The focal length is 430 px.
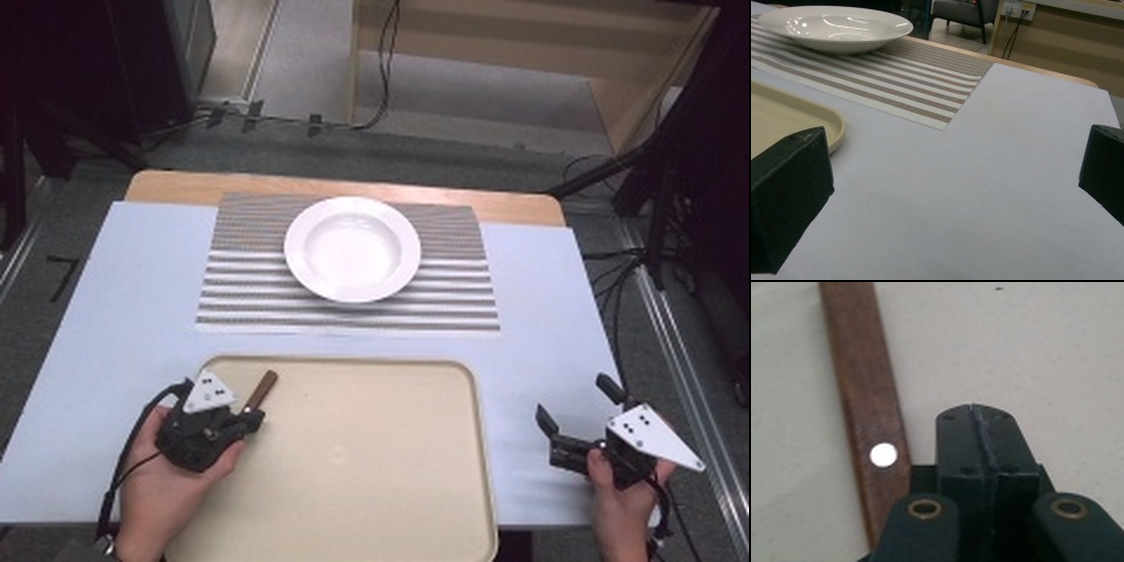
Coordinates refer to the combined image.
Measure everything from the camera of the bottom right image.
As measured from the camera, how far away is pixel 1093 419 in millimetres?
134

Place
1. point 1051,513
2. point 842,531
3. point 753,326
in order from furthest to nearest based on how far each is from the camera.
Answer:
point 753,326 > point 842,531 > point 1051,513

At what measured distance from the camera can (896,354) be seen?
13.2 cm

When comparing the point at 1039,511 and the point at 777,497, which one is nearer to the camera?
the point at 1039,511

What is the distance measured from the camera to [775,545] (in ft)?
0.336

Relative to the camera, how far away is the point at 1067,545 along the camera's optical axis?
0.063 m

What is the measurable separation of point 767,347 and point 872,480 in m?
0.053

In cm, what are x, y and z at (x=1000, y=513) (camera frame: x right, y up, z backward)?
(1.2, -1.7, -7.8)

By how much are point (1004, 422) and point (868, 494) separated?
37mm

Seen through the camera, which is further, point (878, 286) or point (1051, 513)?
point (878, 286)

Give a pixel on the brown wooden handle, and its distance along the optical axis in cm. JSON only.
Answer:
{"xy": [866, 397], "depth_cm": 11.5}

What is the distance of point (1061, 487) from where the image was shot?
122mm

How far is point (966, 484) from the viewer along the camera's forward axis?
7.7 centimetres

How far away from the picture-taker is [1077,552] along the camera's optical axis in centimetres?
6.1

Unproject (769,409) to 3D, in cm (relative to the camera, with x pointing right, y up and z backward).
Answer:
(-4.6, 0.4, -11.7)

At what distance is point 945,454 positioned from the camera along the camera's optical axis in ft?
0.276

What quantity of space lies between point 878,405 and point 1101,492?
6.8 cm
